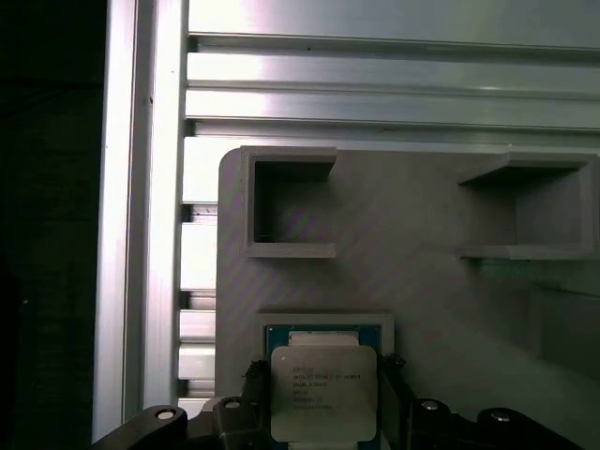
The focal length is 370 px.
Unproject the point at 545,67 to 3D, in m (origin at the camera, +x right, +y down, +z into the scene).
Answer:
(0.121, -0.079, 0.180)

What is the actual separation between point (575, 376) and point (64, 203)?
113.2 cm

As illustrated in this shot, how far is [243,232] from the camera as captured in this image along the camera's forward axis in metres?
0.13

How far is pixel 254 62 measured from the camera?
0.576ft

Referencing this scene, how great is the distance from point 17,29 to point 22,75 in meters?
0.12

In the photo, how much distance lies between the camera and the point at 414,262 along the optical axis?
0.548 ft

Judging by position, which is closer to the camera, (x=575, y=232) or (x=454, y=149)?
(x=575, y=232)

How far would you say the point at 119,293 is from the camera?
0.553 feet

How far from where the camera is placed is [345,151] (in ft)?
0.56

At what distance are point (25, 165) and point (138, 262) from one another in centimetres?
107.7

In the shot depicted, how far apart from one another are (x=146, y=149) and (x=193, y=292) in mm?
70

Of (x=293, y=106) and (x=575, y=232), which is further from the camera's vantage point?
(x=293, y=106)

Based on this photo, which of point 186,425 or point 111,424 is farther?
point 111,424

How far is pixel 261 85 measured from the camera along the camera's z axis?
0.18 meters

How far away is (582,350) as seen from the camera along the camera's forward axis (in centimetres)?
14.2

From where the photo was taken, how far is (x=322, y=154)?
129 mm

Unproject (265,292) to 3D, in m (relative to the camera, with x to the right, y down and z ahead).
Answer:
(-0.015, 0.027, 0.165)

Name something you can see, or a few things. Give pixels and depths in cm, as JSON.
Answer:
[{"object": "cpu", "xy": [323, 395], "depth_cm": 14.5}]
